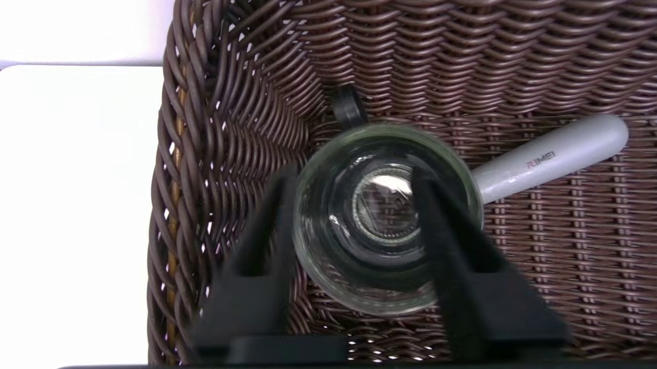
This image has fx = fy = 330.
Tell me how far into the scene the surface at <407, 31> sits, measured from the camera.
13.4cm
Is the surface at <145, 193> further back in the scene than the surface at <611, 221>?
yes
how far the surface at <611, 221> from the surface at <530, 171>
6.1cm
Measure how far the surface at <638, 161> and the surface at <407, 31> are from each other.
16.3cm
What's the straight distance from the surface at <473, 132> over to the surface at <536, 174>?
4.1cm
